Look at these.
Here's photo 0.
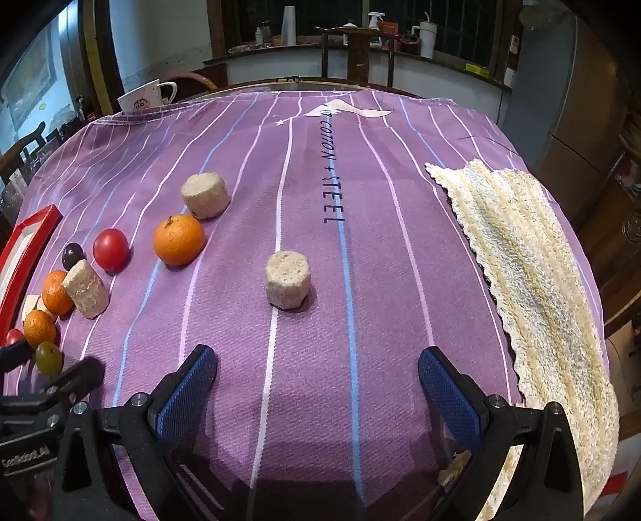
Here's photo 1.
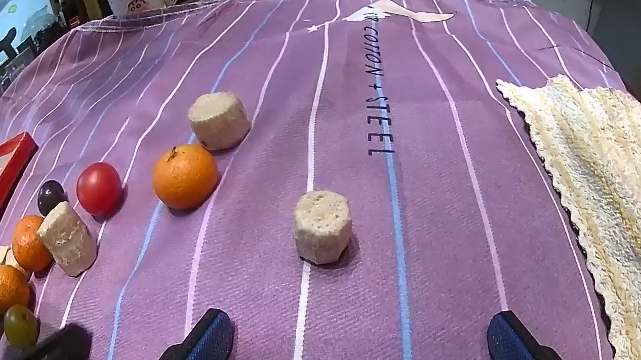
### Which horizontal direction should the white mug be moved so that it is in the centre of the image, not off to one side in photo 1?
right

